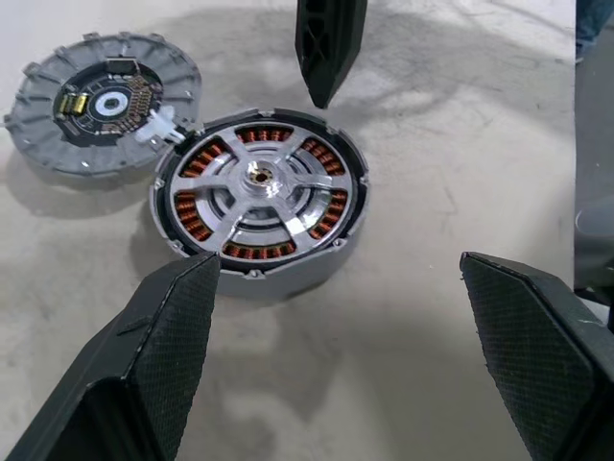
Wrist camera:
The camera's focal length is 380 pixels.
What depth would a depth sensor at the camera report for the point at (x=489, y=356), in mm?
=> 90 mm
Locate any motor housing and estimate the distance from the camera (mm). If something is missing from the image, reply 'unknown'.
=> (x=258, y=197), 153 mm
